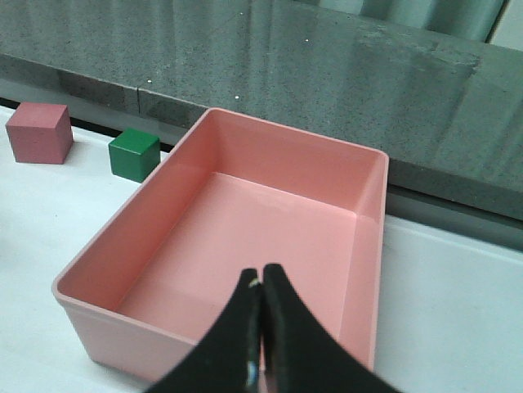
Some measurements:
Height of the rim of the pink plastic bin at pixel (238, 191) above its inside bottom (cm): 9.6
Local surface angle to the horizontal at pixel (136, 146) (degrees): 1
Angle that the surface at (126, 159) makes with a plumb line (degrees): 0
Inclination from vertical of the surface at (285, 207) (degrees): 89
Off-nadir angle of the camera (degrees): 50
